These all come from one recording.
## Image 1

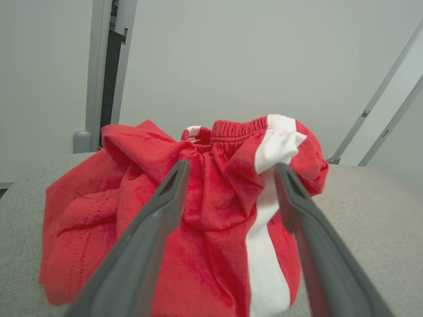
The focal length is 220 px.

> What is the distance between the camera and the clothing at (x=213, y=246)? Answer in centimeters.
roughly 13.3 cm
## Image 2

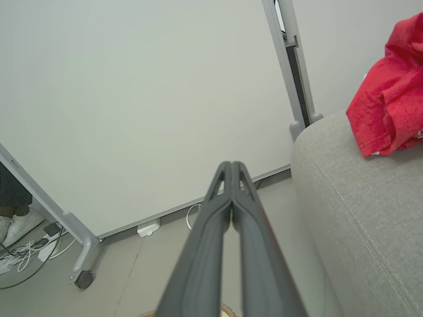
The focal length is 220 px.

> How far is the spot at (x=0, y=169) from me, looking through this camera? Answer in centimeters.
roughly 151.8 cm
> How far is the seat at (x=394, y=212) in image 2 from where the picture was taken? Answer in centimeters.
roughly 21.2 cm
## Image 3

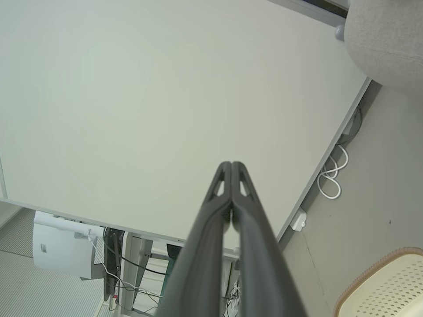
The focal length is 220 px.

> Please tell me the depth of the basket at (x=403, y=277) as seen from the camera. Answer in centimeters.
roughly 37.3 cm
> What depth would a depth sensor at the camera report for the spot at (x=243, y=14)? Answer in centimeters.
roughly 58.0 cm
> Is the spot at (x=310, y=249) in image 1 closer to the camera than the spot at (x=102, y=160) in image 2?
yep
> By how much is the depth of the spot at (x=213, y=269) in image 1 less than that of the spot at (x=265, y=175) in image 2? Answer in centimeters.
69.9 cm
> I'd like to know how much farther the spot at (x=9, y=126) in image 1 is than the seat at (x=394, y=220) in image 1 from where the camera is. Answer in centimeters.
roughly 11.6 cm
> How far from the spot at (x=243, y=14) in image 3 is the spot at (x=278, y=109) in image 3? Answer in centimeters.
roughly 29.3 cm
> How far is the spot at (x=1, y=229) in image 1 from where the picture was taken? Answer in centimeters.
roughly 22.1 cm
